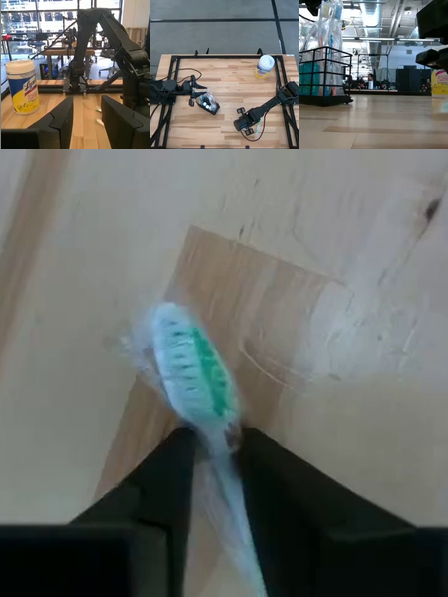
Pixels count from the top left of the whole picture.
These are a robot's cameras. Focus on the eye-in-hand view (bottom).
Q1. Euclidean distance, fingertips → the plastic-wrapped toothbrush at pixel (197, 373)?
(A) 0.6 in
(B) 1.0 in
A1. (B) 1.0 in

